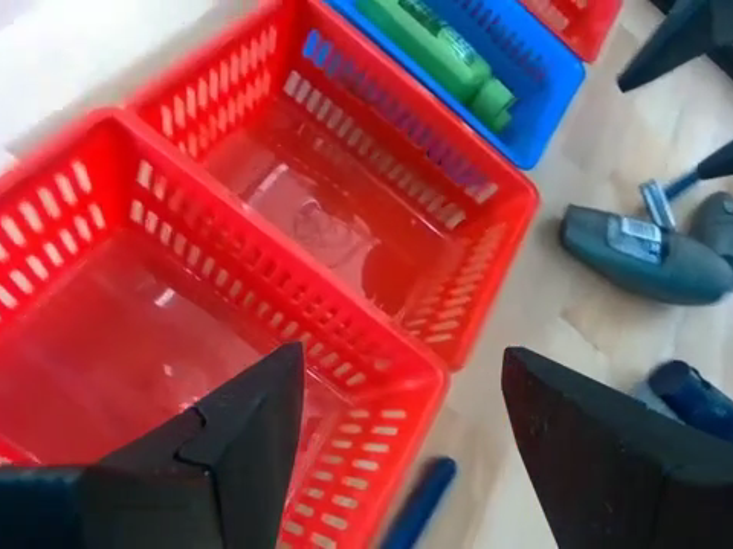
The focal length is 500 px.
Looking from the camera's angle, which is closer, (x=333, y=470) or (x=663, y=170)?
(x=333, y=470)

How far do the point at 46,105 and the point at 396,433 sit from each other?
0.664ft

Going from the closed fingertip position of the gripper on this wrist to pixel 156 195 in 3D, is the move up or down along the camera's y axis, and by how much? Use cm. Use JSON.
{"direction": "up", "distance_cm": 4.9}

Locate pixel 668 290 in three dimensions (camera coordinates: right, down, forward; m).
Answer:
(0.189, 0.010, 0.311)

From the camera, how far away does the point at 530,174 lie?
335 mm

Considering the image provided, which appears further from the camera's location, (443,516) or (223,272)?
(443,516)

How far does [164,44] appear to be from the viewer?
0.818 feet

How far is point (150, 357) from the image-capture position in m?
0.192

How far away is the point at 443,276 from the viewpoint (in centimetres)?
25.0

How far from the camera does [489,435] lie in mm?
247

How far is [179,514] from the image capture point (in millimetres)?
49

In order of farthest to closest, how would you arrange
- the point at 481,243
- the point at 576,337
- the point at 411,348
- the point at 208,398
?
the point at 576,337 → the point at 481,243 → the point at 411,348 → the point at 208,398

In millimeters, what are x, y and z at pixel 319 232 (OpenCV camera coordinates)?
(-23, -21, 246)

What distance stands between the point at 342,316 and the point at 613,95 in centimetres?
36.3

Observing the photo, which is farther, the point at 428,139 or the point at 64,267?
the point at 428,139

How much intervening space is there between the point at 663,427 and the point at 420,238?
20.7 centimetres

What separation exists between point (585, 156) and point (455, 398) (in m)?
0.228

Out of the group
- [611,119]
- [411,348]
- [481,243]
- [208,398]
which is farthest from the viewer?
[611,119]

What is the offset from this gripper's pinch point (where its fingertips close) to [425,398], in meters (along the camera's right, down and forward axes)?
(0.012, 0.024, 0.065)

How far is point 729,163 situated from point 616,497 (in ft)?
0.701

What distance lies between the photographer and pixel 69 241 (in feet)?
0.586

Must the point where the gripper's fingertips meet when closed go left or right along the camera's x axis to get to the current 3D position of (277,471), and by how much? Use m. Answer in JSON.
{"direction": "left", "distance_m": 0.024}

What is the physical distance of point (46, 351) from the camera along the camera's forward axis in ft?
0.581

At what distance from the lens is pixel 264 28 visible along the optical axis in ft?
0.707

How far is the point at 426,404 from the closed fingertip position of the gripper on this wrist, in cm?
6.8

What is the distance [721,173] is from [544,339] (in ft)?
0.391

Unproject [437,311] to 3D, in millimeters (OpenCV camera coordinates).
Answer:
(32, 17, 226)
